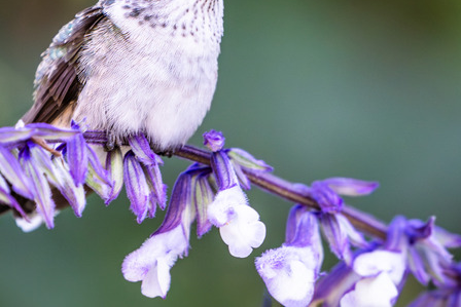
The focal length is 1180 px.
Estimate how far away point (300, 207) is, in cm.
22.7
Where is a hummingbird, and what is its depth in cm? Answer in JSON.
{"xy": [142, 51], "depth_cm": 24.9}
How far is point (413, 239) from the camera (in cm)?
23.3
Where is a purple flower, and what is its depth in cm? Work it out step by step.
Pixel: (166, 239)
Edges: (142, 293), (200, 167)
Size in the image = √((200 − 142)² + (293 − 167)²) = 139 px
Actual size ≈ 2.5 cm
Distance = focal length × actual size ÷ size in the image = 1180 × 2.5 ÷ 139 = 21.2 cm
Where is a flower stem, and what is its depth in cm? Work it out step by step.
Pixel: (291, 192)
Edges: (178, 149), (386, 231)
Size in the image = √((386 − 178)² + (231 − 149)²) = 224 px
Actual size ≈ 4.3 cm
Distance = focal length × actual size ÷ size in the image = 1180 × 4.3 ÷ 224 = 22.7 cm
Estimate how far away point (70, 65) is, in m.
0.26
